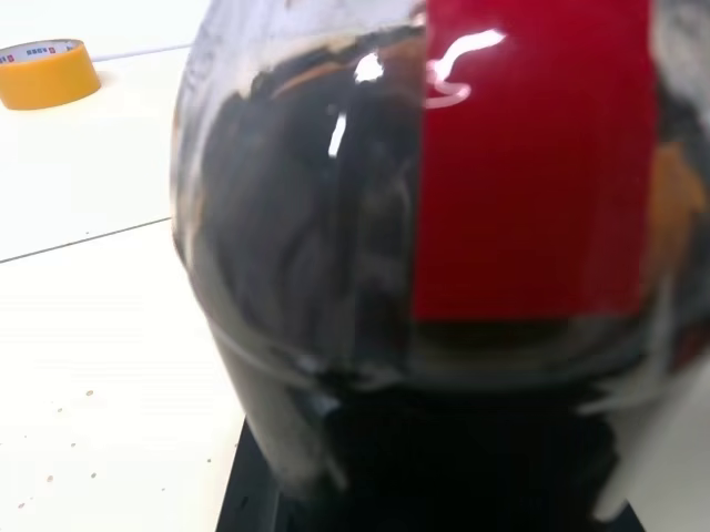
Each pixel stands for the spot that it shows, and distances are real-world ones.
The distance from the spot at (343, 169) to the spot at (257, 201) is 2.1 centimeters.
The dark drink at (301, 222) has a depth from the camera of 8.0 centimeters.
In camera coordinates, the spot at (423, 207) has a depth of 7.8 centimeters.
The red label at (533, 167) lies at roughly 8.6 centimeters from the camera.
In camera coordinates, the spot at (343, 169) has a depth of 7.6 centimeters.
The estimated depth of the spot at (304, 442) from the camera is 11.6 centimeters.
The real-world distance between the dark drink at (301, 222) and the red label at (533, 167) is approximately 4.7 centimeters.
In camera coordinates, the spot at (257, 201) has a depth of 8.8 centimeters.
